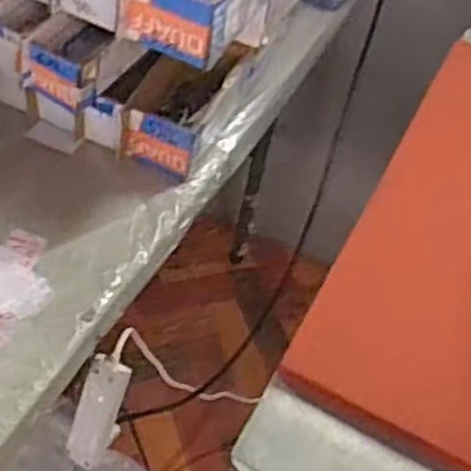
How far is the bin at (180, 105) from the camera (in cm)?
90.6
